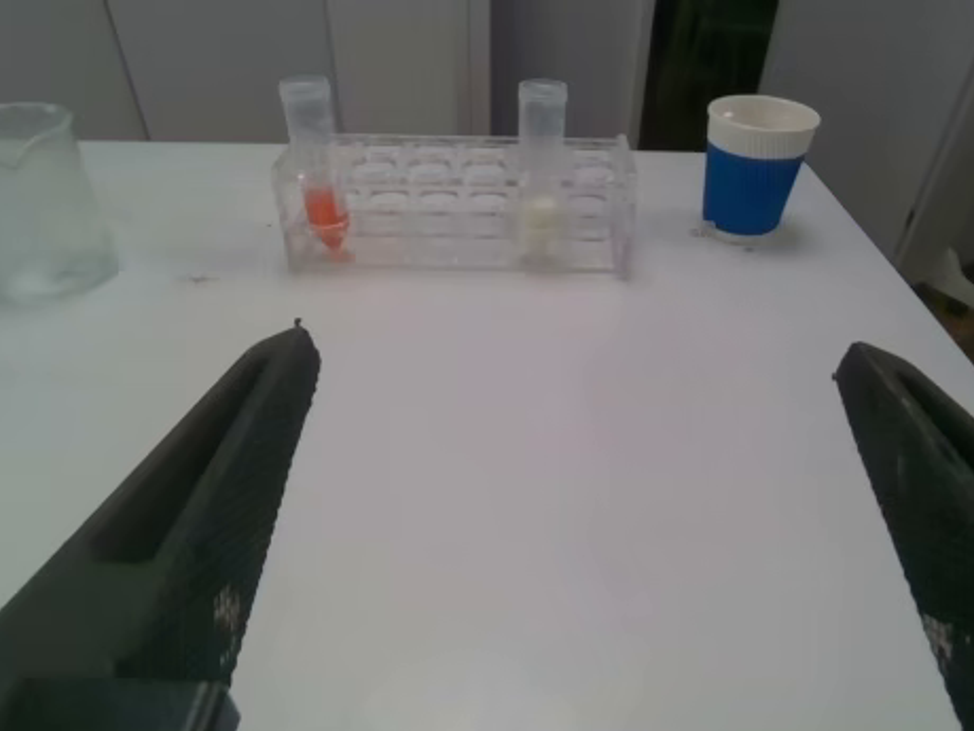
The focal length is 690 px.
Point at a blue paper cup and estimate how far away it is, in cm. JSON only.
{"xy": [763, 126], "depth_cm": 50.9}
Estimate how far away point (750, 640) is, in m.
0.270
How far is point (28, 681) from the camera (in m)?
0.062
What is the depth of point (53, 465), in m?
0.335
